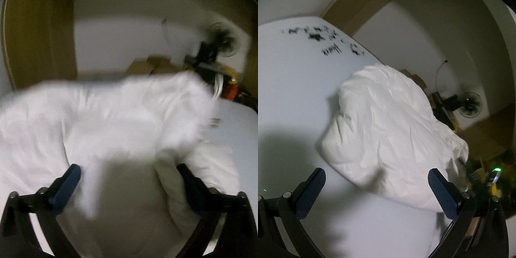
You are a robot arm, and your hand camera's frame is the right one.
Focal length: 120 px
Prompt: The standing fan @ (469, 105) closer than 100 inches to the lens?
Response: yes

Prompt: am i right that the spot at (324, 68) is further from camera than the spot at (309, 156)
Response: yes

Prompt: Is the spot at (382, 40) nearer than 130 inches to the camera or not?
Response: yes

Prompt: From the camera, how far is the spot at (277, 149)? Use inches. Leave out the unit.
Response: 3.6

